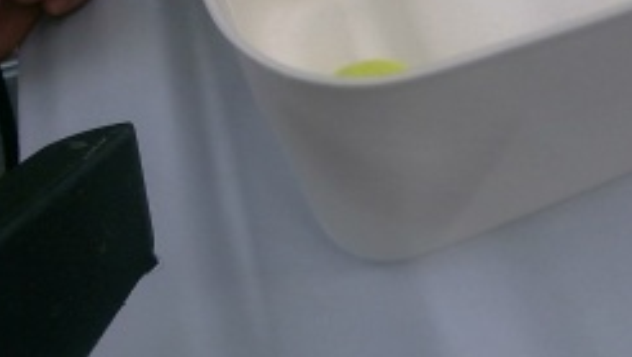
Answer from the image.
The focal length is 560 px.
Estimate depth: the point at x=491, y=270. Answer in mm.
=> 237 mm, roughly.
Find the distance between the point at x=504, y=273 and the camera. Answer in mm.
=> Depth: 235 mm.
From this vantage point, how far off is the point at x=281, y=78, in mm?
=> It's 115 mm away.
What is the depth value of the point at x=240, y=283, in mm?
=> Estimated at 253 mm.
